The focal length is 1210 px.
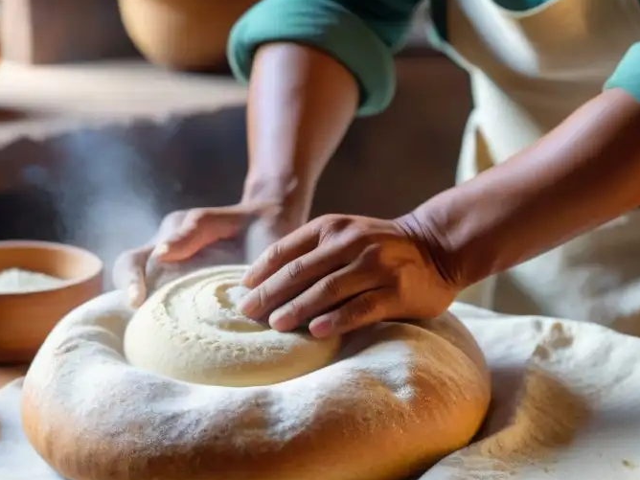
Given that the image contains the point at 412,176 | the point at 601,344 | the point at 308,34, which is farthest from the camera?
the point at 412,176

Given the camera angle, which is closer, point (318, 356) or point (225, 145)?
point (318, 356)

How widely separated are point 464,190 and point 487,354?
212 millimetres

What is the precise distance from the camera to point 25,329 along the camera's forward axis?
1422 millimetres

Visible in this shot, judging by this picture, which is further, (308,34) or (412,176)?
(412,176)

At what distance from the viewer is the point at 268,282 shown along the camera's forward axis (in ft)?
4.07

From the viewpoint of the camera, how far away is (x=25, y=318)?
142 centimetres

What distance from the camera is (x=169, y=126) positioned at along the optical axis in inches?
91.2

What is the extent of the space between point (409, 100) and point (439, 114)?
0.09 meters

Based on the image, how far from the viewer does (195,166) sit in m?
2.40

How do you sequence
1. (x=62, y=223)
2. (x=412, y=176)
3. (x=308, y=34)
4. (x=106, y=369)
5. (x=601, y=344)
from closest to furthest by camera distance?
(x=106, y=369)
(x=601, y=344)
(x=308, y=34)
(x=62, y=223)
(x=412, y=176)

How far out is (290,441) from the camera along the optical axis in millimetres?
1079

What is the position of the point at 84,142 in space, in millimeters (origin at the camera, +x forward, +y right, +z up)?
(2182, -420, 174)

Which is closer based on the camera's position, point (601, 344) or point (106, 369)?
point (106, 369)

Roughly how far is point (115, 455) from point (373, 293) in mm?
314

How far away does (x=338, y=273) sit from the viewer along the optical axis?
1.23 meters

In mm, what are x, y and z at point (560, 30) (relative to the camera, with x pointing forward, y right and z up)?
(1615, 318, 278)

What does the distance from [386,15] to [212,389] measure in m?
0.79

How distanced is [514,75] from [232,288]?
2.10ft

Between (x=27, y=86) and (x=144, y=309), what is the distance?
1.30 metres

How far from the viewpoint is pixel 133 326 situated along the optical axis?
4.18 feet

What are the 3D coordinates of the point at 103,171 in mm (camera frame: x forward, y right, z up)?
(2247, -398, 125)

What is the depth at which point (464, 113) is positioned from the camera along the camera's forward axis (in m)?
2.84
